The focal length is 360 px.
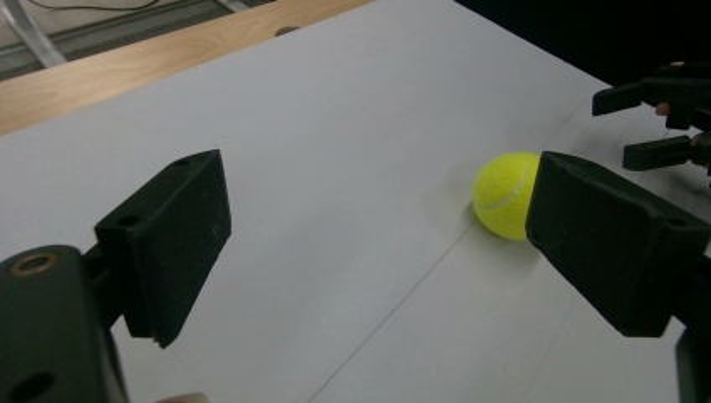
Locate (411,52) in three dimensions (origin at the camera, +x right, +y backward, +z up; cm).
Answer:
(7.2, -44.7, 18.3)

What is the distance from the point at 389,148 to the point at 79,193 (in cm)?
24.6

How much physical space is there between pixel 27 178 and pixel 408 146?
0.980 feet

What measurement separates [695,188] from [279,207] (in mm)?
426

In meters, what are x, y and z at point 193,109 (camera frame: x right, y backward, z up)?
(-0.144, -0.326, 0.082)

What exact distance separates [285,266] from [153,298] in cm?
18.0

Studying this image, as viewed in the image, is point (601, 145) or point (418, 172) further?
point (601, 145)

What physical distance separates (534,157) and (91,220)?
315 millimetres

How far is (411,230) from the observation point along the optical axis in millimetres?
283

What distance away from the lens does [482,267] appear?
10.77 inches

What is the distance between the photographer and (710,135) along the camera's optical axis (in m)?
0.277

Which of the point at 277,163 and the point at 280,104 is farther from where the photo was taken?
the point at 280,104

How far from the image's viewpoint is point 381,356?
0.222 meters

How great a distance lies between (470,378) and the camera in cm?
22.3

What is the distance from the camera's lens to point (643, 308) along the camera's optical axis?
0.221 ft

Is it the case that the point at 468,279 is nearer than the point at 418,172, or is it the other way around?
the point at 468,279

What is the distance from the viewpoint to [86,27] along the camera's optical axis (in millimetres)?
1458

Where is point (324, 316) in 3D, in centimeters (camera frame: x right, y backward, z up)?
(-1.9, -23.1, -7.3)

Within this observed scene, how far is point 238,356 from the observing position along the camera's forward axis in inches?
8.17

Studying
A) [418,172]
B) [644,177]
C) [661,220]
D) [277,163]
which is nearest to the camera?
[661,220]

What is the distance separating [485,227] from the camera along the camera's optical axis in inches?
11.75

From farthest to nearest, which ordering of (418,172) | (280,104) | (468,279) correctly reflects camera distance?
(280,104), (418,172), (468,279)

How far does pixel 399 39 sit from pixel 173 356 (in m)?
0.424
